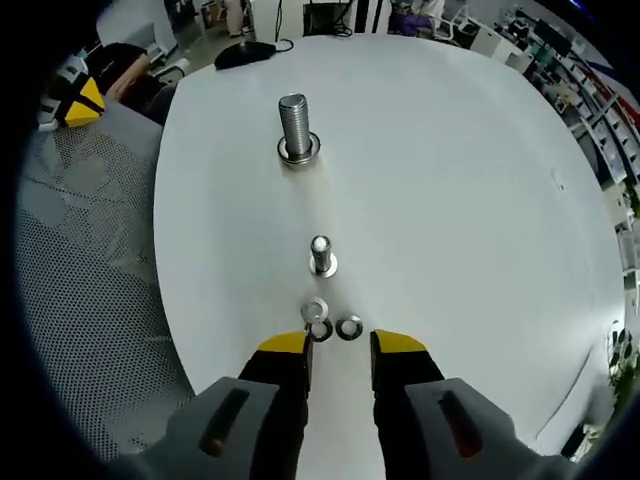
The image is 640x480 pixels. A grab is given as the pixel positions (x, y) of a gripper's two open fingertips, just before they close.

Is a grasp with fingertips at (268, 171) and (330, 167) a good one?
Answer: No

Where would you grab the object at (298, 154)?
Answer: [[269, 134], [323, 127]]

